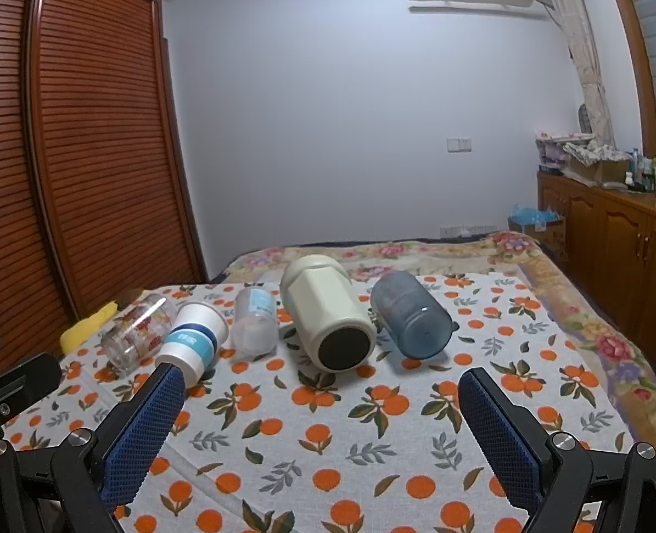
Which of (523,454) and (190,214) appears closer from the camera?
(523,454)

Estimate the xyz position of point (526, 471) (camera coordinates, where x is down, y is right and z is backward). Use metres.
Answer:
(0.050, 0.049, -0.061)

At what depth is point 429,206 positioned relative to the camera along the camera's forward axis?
7.390 ft

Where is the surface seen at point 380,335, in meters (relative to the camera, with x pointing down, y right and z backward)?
(0.083, 0.063, -0.400)

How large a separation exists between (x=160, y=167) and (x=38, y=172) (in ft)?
2.068

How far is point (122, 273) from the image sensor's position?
0.997 meters

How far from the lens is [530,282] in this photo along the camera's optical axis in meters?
1.007

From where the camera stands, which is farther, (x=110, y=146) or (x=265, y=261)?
(x=265, y=261)

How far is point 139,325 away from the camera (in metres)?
0.376

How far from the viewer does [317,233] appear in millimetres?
2435

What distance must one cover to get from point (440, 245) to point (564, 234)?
2.977ft

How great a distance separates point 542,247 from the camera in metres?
1.386

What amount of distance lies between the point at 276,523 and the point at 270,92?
2405mm

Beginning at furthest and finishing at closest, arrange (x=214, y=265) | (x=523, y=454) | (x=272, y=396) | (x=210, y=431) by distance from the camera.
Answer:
(x=214, y=265) → (x=272, y=396) → (x=210, y=431) → (x=523, y=454)

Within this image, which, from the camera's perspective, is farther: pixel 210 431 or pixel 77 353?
pixel 77 353

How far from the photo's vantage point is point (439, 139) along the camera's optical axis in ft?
6.824

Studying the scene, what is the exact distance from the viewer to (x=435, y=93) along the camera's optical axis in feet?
6.468

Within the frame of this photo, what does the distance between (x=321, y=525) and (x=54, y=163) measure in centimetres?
104.4

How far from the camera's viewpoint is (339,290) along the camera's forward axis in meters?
0.358

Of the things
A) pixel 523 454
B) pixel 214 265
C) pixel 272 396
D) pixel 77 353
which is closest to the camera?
pixel 523 454

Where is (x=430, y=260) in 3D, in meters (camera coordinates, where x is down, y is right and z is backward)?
(-0.025, 0.418, -1.333)

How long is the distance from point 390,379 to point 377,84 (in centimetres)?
216.1

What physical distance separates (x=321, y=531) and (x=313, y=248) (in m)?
1.466
